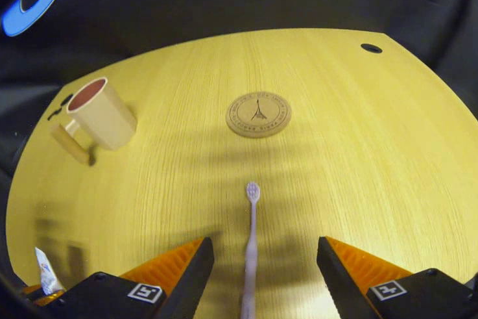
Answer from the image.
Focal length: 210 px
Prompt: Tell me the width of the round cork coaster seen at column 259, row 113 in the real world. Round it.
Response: 0.09 meters.

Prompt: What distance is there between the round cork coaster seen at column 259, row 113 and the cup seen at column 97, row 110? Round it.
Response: 0.22 meters.

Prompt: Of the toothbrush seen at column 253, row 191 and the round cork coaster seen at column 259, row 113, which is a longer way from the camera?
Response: The round cork coaster.

